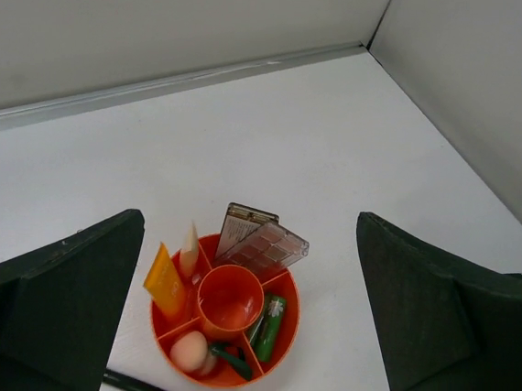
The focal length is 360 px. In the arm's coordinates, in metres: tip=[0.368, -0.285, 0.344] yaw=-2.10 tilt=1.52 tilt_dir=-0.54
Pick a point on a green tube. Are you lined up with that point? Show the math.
Green tube: at (276, 310)
Where the gripper would land, going straight down: (197, 341)
Gap right in the picture: about 0.081 m
Gap up in the picture: about 0.037 m
Picture right, in the arm's axes = (cos(yaw), sin(yaw)) = (cos(-2.10), sin(-2.10)) = (-0.505, -0.863)
Picture up, in the arm's axes = (-sin(yaw), cos(yaw)) = (0.863, -0.505)
Move = gap right * picture right + gap up * picture up = 0.081 * (-0.505, -0.863) + 0.037 * (0.863, -0.505) = (-0.009, -0.089) m
Goal = tip + move = (0.368, -0.285) + (-0.009, -0.089) = (0.359, -0.374) m
Length of the move = sqrt((-0.009)^2 + (-0.089)^2) = 0.089 m
Lined up (within 0.02 m)? 0.089 >= 0.02, so no
